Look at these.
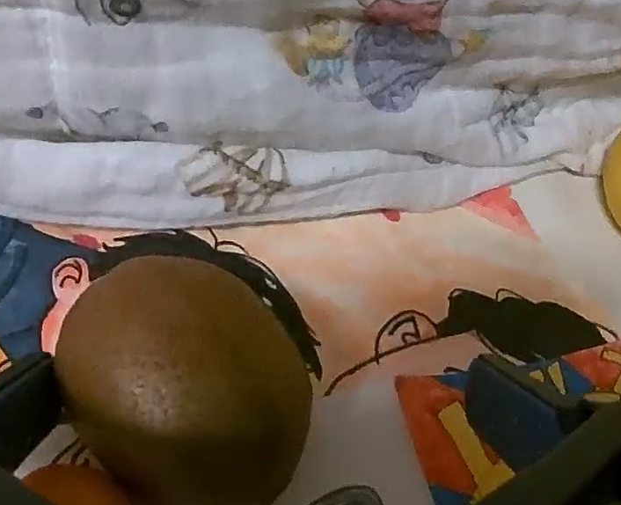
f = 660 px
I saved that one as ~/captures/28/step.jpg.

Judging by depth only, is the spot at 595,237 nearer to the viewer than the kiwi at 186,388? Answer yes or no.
no

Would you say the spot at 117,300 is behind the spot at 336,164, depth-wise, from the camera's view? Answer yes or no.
no

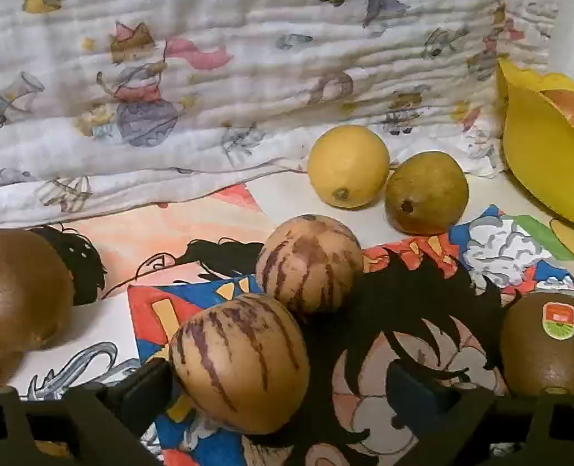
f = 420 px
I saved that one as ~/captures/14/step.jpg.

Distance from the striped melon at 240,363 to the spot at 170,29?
From the spot at 170,29 to the striped melon at 240,363 it is 7.2in.

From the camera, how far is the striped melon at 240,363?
The striped melon at 240,363 lies at roughly 5.3in from the camera.

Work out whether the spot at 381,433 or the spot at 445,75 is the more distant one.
Of the spot at 381,433 and the spot at 445,75, the more remote from the camera is the spot at 445,75.

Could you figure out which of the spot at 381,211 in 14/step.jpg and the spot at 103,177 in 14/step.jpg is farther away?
Seen from the camera, of the spot at 381,211 in 14/step.jpg and the spot at 103,177 in 14/step.jpg the further one is the spot at 381,211 in 14/step.jpg.

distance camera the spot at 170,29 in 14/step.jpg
Measured from the camera, the spot at 170,29 in 14/step.jpg is 8.2in away.

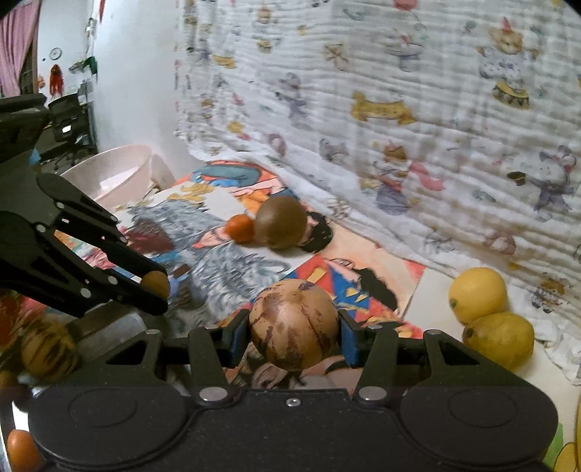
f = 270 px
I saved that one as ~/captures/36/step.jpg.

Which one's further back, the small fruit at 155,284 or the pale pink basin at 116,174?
Of the small fruit at 155,284 and the pale pink basin at 116,174, the one farther from the camera is the pale pink basin.

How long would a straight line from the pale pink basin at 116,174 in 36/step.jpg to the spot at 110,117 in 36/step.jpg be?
As the crow flies, the pale pink basin at 116,174 in 36/step.jpg to the spot at 110,117 in 36/step.jpg is 36.0in.

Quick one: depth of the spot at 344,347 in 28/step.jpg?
The z-distance from the camera to the spot at 344,347 in 28/step.jpg is 7.8in.

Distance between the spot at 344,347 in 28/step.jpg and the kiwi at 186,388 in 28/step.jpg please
The estimated distance from the kiwi at 186,388 in 28/step.jpg to the spot at 344,347 in 28/step.jpg is 3.0in.

